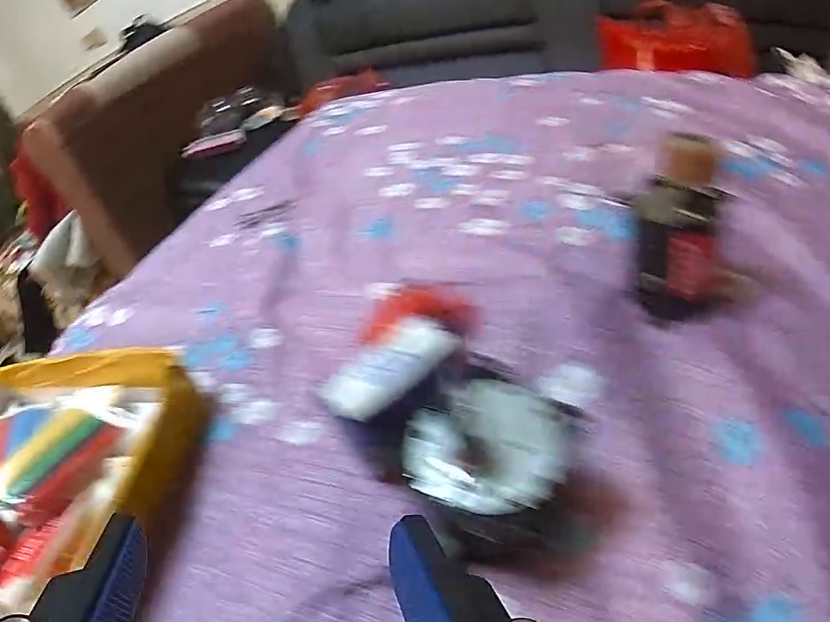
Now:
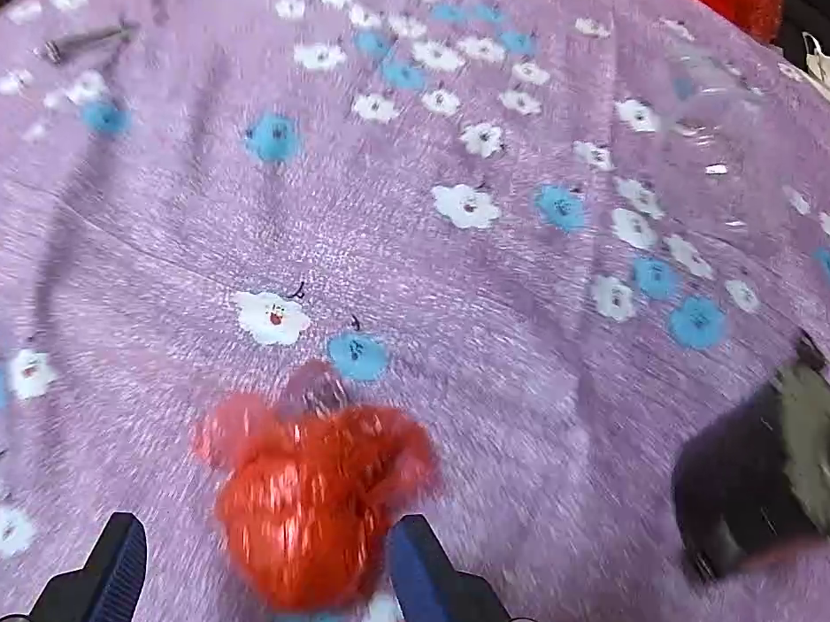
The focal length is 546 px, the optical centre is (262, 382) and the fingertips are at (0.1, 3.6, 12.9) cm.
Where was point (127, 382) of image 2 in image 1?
[322, 333]
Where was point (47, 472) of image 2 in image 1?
[280, 378]
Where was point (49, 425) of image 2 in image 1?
[279, 358]
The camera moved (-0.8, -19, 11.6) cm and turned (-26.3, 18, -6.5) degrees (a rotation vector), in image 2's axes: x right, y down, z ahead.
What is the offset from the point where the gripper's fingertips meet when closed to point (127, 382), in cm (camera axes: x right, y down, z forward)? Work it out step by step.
Same point in image 1: (322, 333)
Lens distortion: small
Without the rotation = (322, 333) rotated by (26.3, -18, 6.5) degrees = (164, 42)
Disparity in y = 42 − 382 = -340 px
Pixels from centre = 42 − 382 = -340 px
Depth = (focal length × move down − pixels from centre × move ahead) / disparity = (546 × (-19) − (-340) × 11.6) / (-340) = (-10374 − (-3944)) / (-340) = -6430 / (-340) = 18.9 cm
Right of the camera = (x − centre x) × depth / focal length = (127 − 262) × 18.9 / 546 = -4.7 cm
Down from the camera = (y − centre y) × depth / focal length = (382 − 382) × 18.9 / 546 = 0.0 cm
Offset = (right, down, depth) − fingertips = (-4.7, 0.0, 18.9) − (0.1, 3.6, 12.9) = (-4.8, -3.6, 6.0) cm
Is that point where the fingertips would close? no
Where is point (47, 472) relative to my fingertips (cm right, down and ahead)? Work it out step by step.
Same point in image 1: (280, 378)
Lens distortion: small
Without the rotation = (280, 378) rotated by (26.3, -18, 6.5) degrees = (109, 91)
Disparity in y = 91 − 472 = -381 px
Pixels from centre = 91 − 382 = -291 px
Depth = (focal length × move down − pixels from centre × move ahead) / disparity = (546 × (-19) − (-291) × 11.6) / (-381) = (-10374 − (-3375.6)) / (-381) = -6998.4 / (-381) = 18.4 cm
Right of the camera ≈ -7.7 cm
Down from the camera ≈ 3.2 cm
Offset = (right, down, depth) − fingertips = (-7.7, 3.2, 18.4) − (0.1, 3.6, 12.9) = (-7.8, -0.4, 5.5) cm
Is that point where the fingertips would close? no
